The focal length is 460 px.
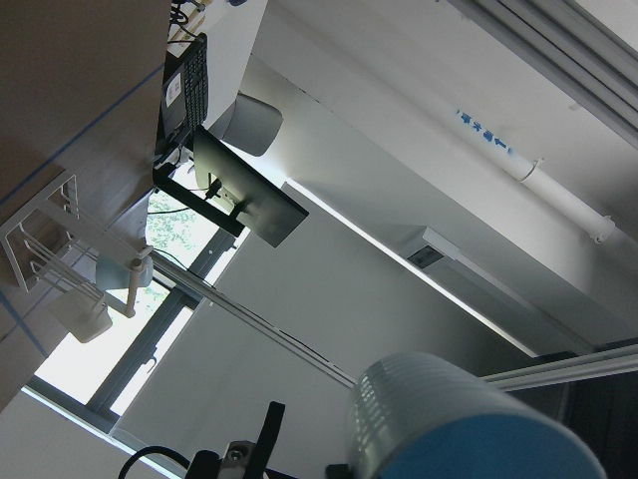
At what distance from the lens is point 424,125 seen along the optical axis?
2534 mm

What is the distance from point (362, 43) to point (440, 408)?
2481 millimetres

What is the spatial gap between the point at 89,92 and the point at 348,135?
6.296ft

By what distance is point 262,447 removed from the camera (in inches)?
7.95

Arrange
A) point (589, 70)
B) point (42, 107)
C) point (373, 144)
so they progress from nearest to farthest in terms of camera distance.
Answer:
point (589, 70), point (42, 107), point (373, 144)

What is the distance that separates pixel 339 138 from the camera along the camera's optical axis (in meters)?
2.48

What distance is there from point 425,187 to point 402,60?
2.440 ft

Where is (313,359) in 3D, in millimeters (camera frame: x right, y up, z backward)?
(-18, -364, -1437)

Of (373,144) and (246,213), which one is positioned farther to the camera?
(373,144)

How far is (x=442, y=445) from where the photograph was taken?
0.549 ft

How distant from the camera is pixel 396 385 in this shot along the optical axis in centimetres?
20.4

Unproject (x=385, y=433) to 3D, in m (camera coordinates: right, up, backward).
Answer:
(0.025, -0.074, -0.178)

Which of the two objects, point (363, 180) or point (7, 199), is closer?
point (7, 199)

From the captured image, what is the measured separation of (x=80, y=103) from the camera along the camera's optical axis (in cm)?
60.2

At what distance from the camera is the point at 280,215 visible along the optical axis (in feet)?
3.78

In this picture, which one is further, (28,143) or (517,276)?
(517,276)

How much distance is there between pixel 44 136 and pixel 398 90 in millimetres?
2169

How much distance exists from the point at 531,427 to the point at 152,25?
678 mm

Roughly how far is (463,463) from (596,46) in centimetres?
41.9

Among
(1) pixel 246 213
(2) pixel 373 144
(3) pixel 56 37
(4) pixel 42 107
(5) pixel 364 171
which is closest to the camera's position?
(3) pixel 56 37

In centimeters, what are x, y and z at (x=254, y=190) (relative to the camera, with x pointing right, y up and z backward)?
(-15.4, 12.4, -110.4)

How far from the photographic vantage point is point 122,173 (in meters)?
0.89

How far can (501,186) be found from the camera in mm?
2576
